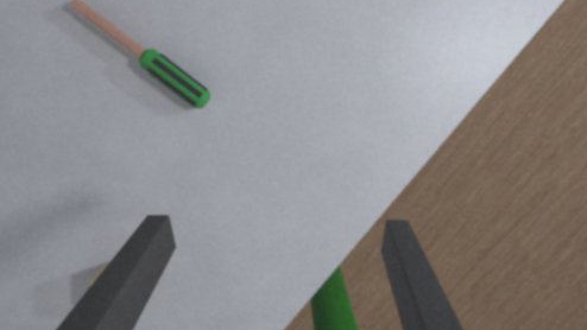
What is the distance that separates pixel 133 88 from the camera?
0.954ft

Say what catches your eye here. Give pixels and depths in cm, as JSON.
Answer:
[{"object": "screwdriver", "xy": [151, 59], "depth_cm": 26.8}]

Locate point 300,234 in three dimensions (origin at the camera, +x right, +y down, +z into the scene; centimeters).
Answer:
(0.7, 7.0, 33.0)

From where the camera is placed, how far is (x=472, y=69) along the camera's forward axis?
0.965 feet

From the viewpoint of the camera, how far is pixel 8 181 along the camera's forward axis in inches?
12.12

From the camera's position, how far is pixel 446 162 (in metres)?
1.244

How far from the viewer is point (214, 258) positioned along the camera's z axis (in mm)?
334

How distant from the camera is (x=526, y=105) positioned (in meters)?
1.198

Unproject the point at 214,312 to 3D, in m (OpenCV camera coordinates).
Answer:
(-0.084, 0.158, 0.350)

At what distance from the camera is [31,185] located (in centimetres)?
31.0

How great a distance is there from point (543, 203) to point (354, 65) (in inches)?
55.60

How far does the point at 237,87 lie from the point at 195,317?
0.245 metres

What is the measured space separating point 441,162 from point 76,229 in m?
1.204

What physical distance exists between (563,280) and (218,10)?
1.794 meters

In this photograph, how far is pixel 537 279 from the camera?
1.391 m
